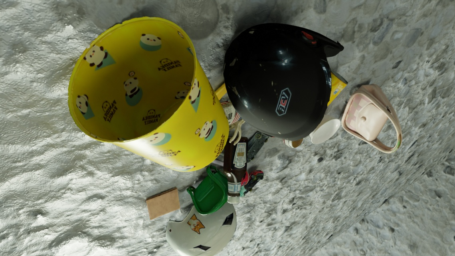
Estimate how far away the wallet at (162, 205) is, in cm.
114.3
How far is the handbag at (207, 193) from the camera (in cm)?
113.2
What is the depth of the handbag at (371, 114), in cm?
125.6
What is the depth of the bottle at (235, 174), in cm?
107.3
